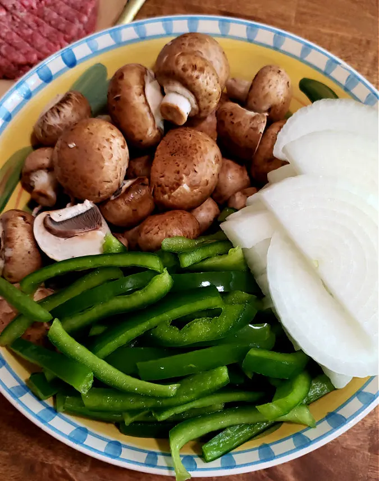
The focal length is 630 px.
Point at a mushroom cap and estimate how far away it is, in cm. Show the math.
Position in the image: (133, 106)
Opposite edges: (123, 65), (144, 147)
Size in pixels = √((144 - 123)² + (147 - 65)²) = 85 px
Actual size ≈ 5.1 cm
Distance from the camera = focal length × actual size / size in pixels = 630 × 5.1 / 85 = 37.8 cm
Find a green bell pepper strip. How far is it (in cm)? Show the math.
Position in the image: (149, 403)
Opposite edges: (85, 405), (228, 381)
Size in pixels = √((228 - 85)² + (405 - 381)²) = 145 px
Actual size ≈ 7.7 cm
Distance from the camera = focal length × actual size / size in pixels = 630 × 7.7 / 145 = 33.5 cm
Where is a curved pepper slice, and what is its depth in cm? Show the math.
Position in the image: (90, 264)
Opposite edges: (21, 281), (156, 255)
Size in pixels = √((156 - 21)² + (281 - 255)²) = 137 px
Actual size ≈ 7.6 cm
Distance from the camera = focal length × actual size / size in pixels = 630 × 7.6 / 137 = 34.9 cm
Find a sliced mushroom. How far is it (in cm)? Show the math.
Position in the image: (71, 231)
Opposite edges: (34, 236), (107, 226)
Size in pixels = √((107 - 34)² + (236 - 226)²) = 74 px
Actual size ≈ 4.3 cm
Distance from the camera = focal length × actual size / size in pixels = 630 × 4.3 / 74 = 36.6 cm
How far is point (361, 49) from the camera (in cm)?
46.9
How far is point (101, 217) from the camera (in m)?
0.385
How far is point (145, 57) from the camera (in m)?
0.416
